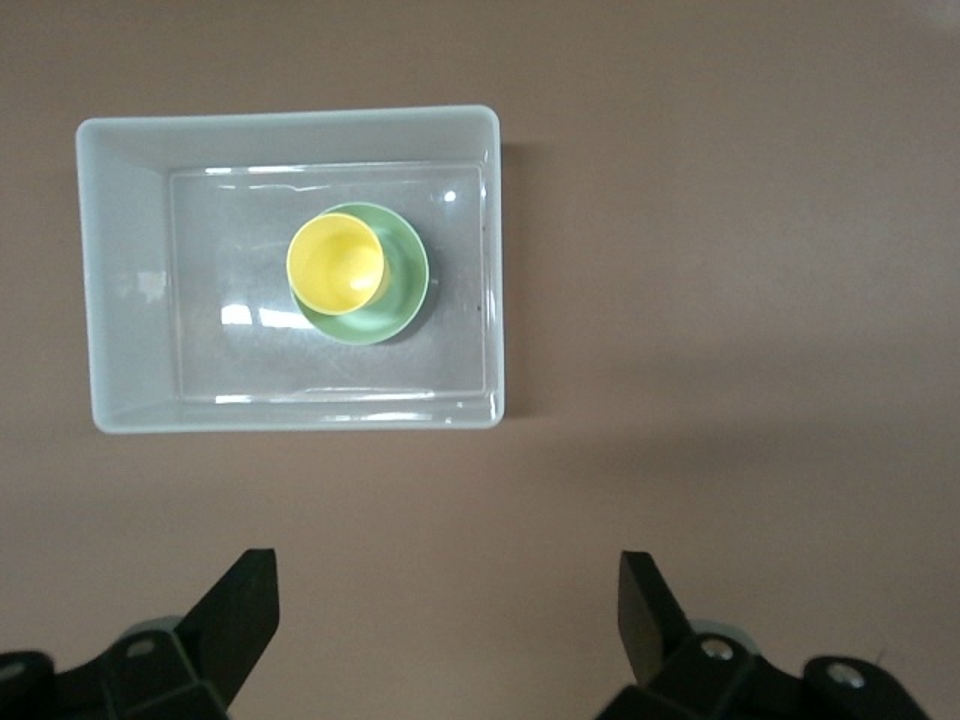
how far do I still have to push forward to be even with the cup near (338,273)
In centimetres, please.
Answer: 32.8 centimetres.
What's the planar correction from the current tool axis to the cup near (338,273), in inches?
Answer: Left 4.4 inches, up 4.4 inches.
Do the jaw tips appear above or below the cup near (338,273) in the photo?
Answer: Below.
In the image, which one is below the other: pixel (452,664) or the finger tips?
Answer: Pixel (452,664).
